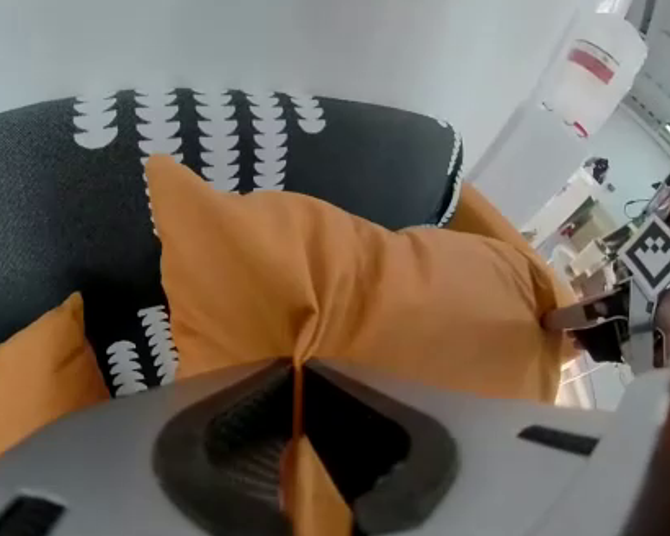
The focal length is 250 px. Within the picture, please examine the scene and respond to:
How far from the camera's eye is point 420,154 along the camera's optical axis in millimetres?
473

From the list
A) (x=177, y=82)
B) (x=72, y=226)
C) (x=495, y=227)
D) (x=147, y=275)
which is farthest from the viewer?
(x=495, y=227)

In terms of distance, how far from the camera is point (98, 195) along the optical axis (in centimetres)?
17.2

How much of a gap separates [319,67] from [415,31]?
187mm

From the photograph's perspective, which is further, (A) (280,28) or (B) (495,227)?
(B) (495,227)

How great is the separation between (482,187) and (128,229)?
109.5cm

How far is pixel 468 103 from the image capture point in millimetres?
525

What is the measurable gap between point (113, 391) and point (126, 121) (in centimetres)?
34.1

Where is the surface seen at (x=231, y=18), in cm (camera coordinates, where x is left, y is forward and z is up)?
(10.0, 17.0, 26.6)

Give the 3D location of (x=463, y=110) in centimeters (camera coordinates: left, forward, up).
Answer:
(-34.5, 54.0, 39.3)

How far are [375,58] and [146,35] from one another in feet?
1.04

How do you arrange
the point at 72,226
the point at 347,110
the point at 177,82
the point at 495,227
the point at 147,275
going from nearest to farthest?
the point at 72,226 < the point at 177,82 < the point at 147,275 < the point at 347,110 < the point at 495,227

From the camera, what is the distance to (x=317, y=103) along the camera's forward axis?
0.29 m

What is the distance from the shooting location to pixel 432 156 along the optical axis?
0.50 meters

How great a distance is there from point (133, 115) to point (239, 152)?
0.12 meters

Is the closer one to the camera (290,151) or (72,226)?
(72,226)

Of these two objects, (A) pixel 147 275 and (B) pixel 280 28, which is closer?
(B) pixel 280 28

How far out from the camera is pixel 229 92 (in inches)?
8.88

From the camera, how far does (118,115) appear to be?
0.15 metres

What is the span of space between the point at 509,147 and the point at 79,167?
3.708 feet

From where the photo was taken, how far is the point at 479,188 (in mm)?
903

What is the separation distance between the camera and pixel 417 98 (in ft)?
1.40

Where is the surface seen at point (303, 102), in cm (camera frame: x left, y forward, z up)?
(3.6, 28.1, 21.9)
